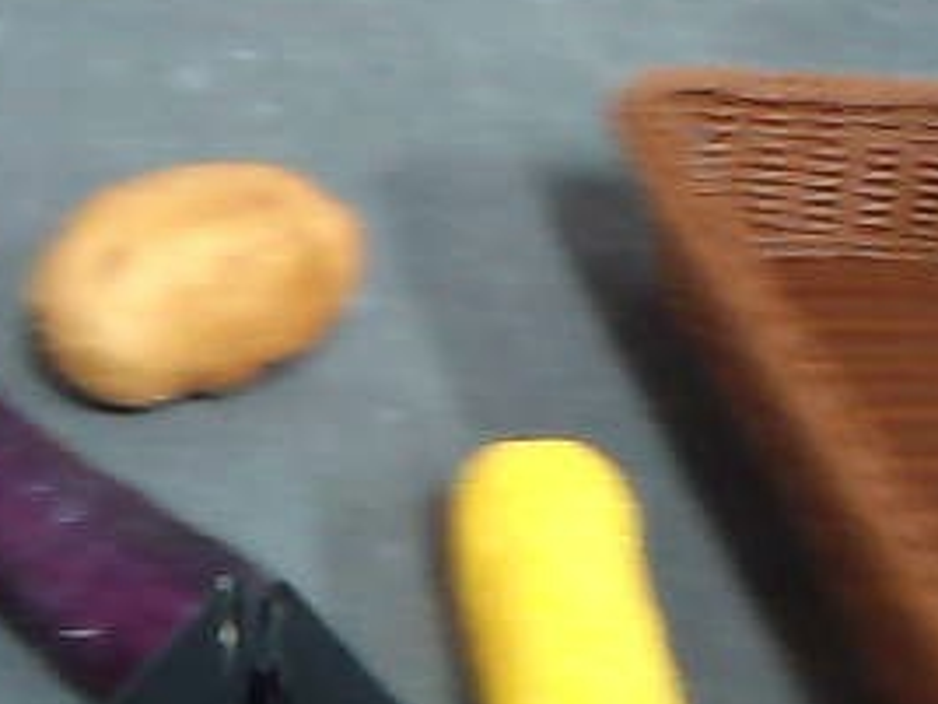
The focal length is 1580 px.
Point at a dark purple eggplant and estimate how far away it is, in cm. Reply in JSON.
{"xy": [61, 548], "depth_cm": 34.2}
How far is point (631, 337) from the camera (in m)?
0.50
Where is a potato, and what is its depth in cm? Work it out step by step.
Position in the image: (183, 278)
Edge pixels: (34, 310), (360, 248)
Apparent size = √((360 - 34)² + (310 - 248)²) = 332 px
True size ≈ 9.1 cm
Distance from the camera = focal length × true size / apparent size = 1580 × 9.1 / 332 = 43.3 cm
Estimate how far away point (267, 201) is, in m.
0.42
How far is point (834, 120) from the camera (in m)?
0.52
